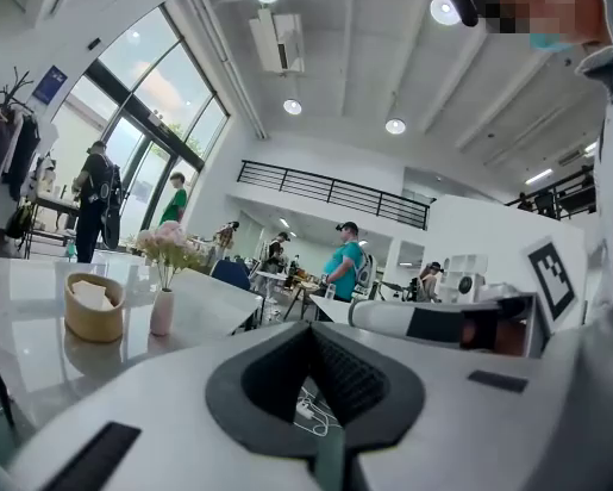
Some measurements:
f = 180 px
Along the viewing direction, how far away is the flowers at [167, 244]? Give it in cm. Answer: 36 cm.
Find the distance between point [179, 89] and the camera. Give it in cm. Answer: 262 cm.
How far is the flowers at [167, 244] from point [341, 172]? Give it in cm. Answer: 575 cm.
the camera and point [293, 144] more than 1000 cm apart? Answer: No.
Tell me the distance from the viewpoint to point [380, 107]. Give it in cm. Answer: 463 cm.
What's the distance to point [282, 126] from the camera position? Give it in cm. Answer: 569 cm.
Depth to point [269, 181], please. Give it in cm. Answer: 565 cm.
